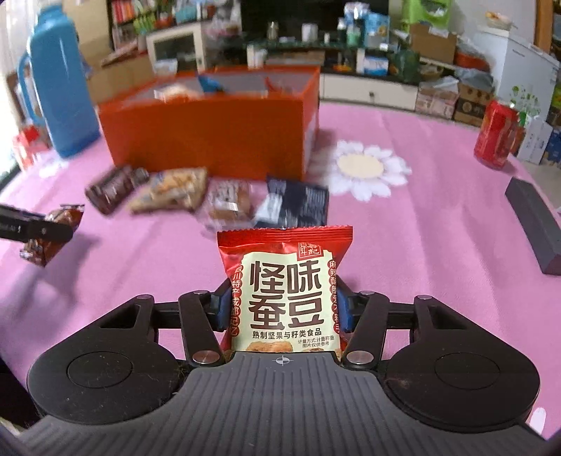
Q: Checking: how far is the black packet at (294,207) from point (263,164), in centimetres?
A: Approximately 7.3 cm
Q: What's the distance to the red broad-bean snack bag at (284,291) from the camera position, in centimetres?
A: Approximately 11.6 cm
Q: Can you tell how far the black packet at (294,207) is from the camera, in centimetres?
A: Approximately 24.1 cm
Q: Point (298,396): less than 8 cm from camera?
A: Yes
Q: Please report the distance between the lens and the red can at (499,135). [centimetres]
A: Approximately 29.8 cm
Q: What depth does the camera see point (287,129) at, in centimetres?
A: Approximately 24.8 cm
